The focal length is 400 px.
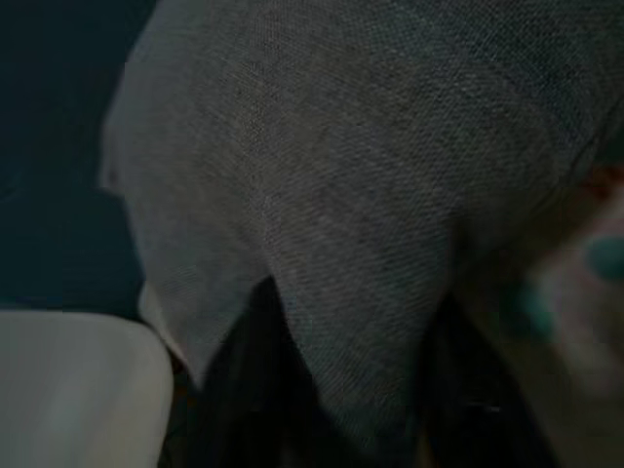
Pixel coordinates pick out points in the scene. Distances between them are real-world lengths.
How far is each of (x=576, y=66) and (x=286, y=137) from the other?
0.188ft

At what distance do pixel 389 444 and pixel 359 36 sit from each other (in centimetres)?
8.2

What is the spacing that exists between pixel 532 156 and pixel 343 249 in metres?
0.039

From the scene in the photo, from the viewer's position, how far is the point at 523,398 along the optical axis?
0.240 ft

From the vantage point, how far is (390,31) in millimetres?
76

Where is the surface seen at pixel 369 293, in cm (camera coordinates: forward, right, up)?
(7.1, 1.1, -1.2)

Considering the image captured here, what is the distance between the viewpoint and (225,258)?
119 millimetres

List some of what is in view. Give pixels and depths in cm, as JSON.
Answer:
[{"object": "grey fabric", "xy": [361, 215], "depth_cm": 7.3}]

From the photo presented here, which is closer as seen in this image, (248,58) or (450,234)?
(450,234)

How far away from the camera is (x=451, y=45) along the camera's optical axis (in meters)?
0.072

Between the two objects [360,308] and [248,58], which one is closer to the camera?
[360,308]

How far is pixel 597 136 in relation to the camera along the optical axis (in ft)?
0.252

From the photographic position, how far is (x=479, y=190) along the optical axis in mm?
71

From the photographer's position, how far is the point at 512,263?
11.7 centimetres

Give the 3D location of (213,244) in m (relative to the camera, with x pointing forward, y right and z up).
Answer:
(0.125, -0.031, -0.005)

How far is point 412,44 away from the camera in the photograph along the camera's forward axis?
0.074m

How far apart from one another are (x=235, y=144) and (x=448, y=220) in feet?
0.188
